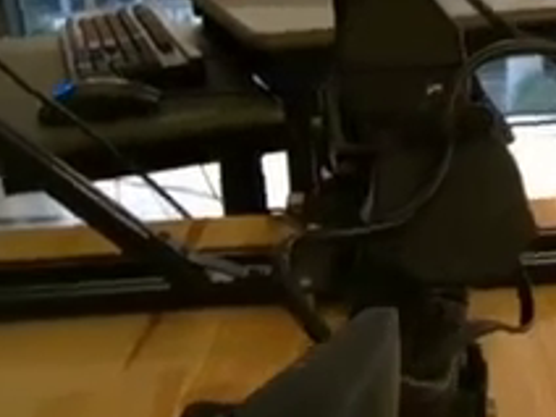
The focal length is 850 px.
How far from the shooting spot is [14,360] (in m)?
0.652

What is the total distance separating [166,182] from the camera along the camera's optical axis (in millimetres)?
955

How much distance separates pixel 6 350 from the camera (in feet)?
2.182

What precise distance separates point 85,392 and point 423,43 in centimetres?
34.1

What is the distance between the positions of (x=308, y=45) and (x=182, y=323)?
15.86 inches

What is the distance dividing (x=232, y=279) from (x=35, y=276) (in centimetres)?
17.2

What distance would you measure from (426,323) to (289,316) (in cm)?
30.8

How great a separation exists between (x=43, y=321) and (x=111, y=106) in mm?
329

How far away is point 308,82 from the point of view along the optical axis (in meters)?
0.956

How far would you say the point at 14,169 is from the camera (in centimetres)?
67.1

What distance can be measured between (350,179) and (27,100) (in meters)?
0.667

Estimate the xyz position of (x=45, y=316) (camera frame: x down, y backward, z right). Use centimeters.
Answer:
(8.2, -70.5, -17.0)

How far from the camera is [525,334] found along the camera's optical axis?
596 mm

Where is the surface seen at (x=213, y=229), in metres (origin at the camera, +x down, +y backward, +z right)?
(0.019, -0.826, -0.054)

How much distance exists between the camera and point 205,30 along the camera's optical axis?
49.20 inches

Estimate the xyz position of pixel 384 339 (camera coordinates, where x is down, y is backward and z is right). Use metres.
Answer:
(0.014, -0.093, 0.012)

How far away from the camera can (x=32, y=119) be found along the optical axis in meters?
0.943

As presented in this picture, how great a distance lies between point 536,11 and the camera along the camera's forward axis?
102.8cm
